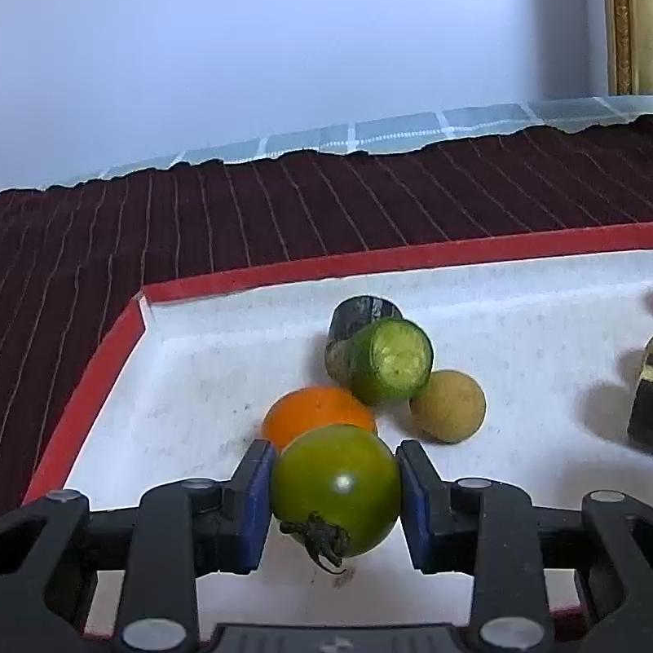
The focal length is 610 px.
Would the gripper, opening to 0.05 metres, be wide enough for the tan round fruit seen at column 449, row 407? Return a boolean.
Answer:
True
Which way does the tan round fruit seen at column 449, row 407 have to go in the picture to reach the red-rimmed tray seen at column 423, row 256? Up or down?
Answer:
up
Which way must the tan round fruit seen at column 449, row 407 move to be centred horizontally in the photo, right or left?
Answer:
left
